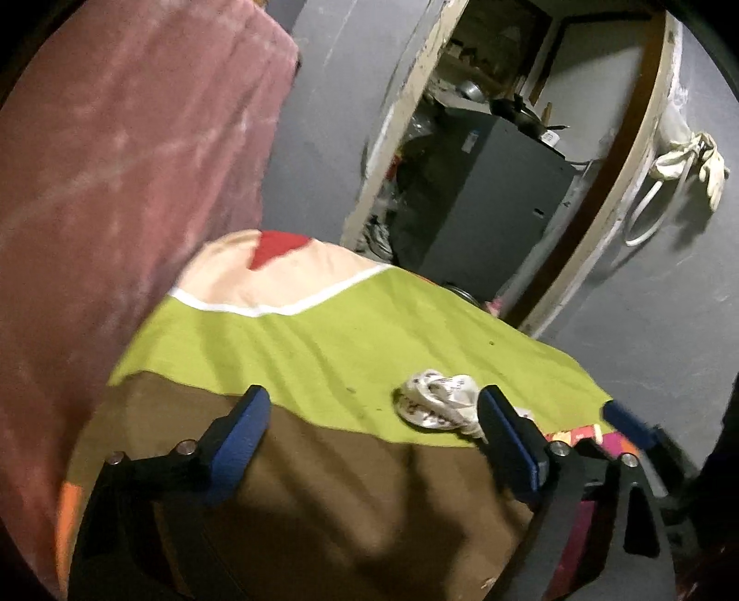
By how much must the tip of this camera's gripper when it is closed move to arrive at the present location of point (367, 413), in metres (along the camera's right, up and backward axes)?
(-0.002, -0.028, -0.035)

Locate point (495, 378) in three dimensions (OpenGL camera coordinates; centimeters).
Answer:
(10.8, -5.9, -22.5)

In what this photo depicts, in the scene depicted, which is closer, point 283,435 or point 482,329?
point 283,435

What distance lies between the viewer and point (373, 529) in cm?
10.7

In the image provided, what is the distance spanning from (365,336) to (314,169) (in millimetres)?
468

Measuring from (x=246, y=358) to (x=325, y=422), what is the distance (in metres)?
0.060

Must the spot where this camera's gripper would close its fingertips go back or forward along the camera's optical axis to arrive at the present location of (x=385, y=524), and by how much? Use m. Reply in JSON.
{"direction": "back", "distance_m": 0.019}

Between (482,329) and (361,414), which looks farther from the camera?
(482,329)

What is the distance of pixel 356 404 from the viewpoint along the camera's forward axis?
16.7cm

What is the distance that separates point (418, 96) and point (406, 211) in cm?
94.7

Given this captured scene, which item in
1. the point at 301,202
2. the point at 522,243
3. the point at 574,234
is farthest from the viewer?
the point at 522,243

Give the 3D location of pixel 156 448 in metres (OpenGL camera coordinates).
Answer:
(-0.098, -0.062, -0.090)

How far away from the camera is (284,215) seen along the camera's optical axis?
1.948ft

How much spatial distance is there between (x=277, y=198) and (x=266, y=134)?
0.213m

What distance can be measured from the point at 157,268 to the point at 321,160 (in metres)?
0.441

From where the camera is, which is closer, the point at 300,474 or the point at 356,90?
the point at 300,474

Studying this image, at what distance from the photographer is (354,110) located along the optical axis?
46.0 centimetres

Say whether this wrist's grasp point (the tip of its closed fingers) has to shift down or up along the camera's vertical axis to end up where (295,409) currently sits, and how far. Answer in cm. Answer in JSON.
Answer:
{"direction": "down", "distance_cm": 1.9}

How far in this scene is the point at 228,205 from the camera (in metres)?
0.314

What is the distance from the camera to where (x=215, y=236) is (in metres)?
0.300

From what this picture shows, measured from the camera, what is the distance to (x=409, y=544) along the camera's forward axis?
0.344 ft

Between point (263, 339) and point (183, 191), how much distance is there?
15.4cm

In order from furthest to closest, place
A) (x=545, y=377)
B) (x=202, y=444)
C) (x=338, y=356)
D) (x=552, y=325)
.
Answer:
(x=552, y=325), (x=545, y=377), (x=338, y=356), (x=202, y=444)

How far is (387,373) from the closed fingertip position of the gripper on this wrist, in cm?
6.3

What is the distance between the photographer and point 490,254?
1120 millimetres

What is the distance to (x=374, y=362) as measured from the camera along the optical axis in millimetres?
195

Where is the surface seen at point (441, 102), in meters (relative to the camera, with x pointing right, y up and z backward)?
(0.407, 1.203, -1.273)
